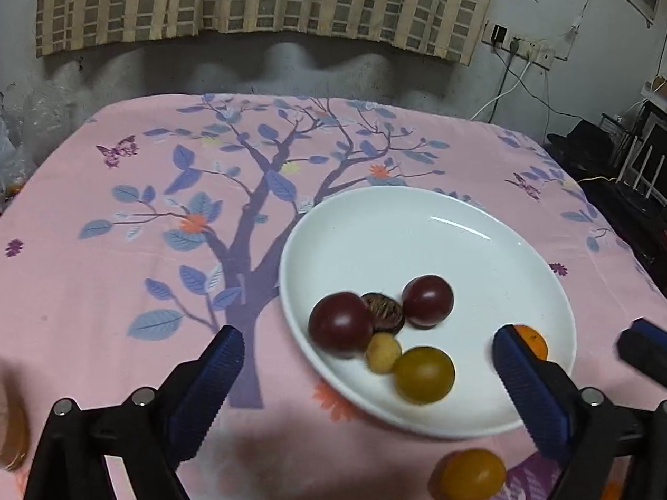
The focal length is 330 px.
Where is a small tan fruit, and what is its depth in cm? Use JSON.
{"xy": [383, 354], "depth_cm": 19.7}
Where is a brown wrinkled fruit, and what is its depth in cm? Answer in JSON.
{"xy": [386, 311], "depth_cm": 22.3}
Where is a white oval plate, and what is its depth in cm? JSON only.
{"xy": [457, 238], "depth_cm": 33.1}
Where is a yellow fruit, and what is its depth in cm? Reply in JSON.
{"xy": [423, 373], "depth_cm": 17.7}
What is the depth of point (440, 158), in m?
0.492
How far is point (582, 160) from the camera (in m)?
0.983
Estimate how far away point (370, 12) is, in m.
0.776
